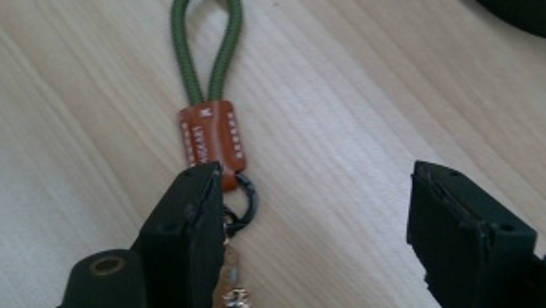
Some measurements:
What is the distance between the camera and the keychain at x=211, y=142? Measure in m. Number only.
0.175
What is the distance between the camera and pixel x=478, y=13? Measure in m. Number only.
0.196
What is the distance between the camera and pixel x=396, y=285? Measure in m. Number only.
0.172
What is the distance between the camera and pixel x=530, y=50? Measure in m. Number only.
0.192
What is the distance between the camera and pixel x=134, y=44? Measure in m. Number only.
0.198
